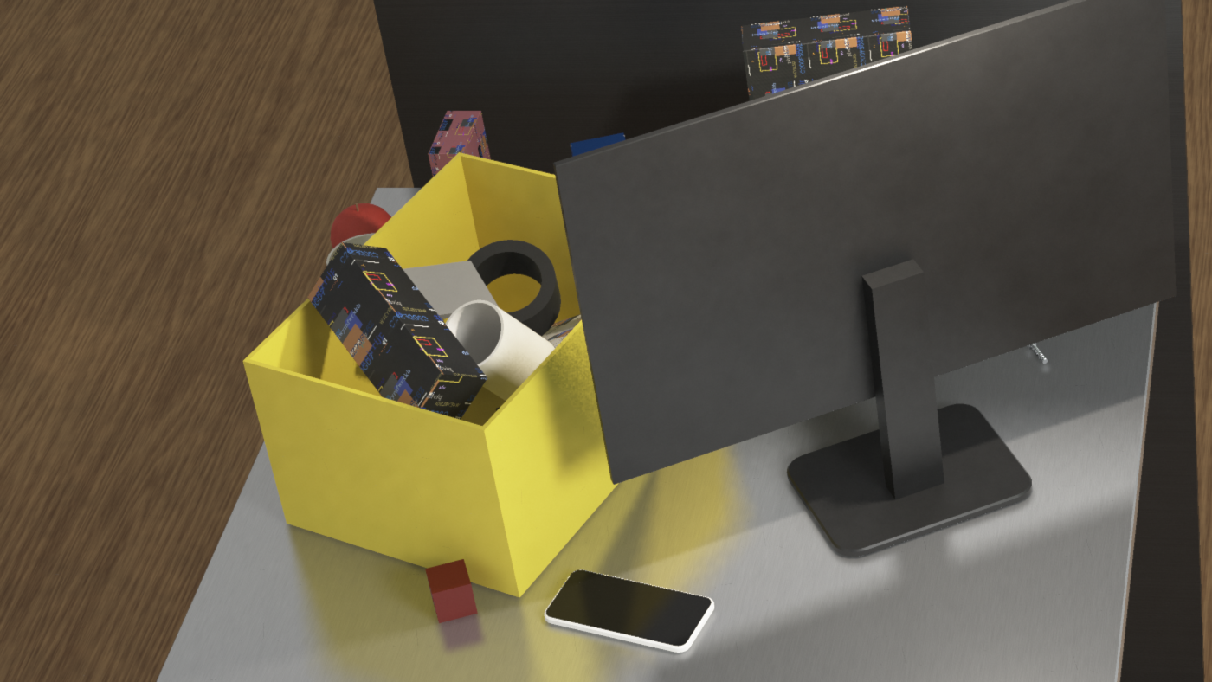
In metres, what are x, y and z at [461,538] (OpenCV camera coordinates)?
(-0.146, 0.201, 3.109)

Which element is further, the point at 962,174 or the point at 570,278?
the point at 570,278

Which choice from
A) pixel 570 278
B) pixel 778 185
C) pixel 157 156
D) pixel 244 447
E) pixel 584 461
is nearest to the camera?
pixel 778 185

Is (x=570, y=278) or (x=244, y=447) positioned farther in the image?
(x=244, y=447)

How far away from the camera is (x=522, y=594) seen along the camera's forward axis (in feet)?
10.231

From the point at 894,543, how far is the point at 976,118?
451 mm

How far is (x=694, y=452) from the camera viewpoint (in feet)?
10.010

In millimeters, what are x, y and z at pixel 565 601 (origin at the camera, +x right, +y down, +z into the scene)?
(-41, 263, 3090)

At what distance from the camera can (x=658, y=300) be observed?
9.624ft

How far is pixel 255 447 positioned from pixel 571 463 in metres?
1.859

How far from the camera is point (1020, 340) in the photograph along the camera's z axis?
3.115 meters

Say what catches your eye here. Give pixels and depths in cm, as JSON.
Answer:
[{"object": "tile", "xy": [449, 286], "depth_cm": 326.6}, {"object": "phone", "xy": [629, 610], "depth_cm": 306.6}]

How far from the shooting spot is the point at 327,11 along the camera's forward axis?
6000 mm

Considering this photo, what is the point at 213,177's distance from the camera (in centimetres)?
558.0

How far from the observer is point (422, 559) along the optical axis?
316.8 centimetres

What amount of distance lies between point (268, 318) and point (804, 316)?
2.329 meters

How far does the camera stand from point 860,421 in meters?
3.264

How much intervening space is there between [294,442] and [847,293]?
1.969 feet
